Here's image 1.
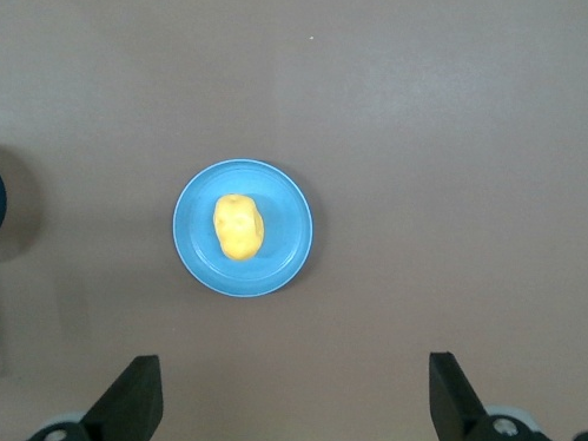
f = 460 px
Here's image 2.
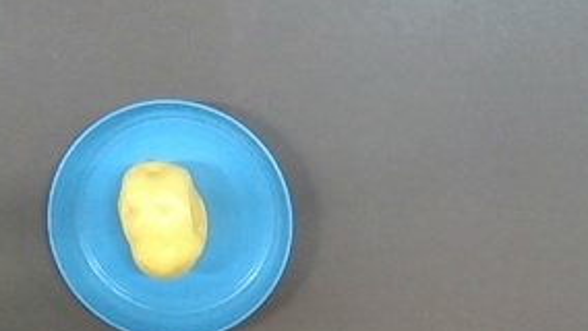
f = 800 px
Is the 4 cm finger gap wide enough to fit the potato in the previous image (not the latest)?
No
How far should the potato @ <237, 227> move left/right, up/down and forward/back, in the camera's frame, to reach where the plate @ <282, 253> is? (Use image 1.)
5.5 cm right, then 4.0 cm down, then 4.9 cm forward
